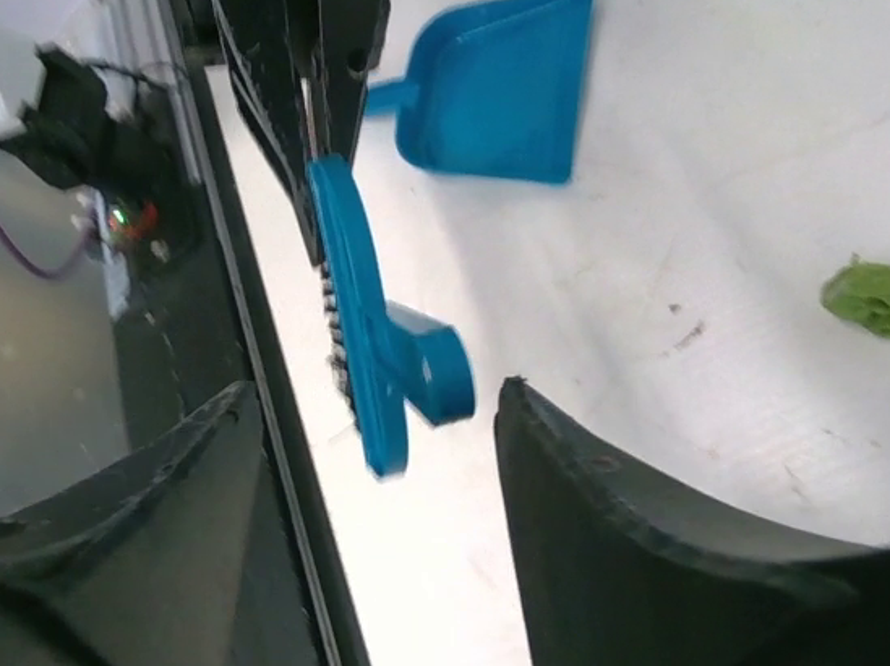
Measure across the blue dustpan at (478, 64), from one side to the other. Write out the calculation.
True size ≈ 11.3 cm
Edge pixels: (468, 173), (485, 3)
Size in the image = √((485 - 468)² + (173 - 3)²) = 171 px
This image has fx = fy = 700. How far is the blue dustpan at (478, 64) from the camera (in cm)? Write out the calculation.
Distance = focal length × true size / size in the image = 700 × 11.3 / 171 = 46.3 cm
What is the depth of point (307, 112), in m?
0.24
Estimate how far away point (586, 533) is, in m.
0.08
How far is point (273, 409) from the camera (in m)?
0.49
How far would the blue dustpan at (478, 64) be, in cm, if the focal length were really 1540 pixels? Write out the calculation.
Distance = focal length × true size / size in the image = 1540 × 11.3 / 171 = 101.8 cm
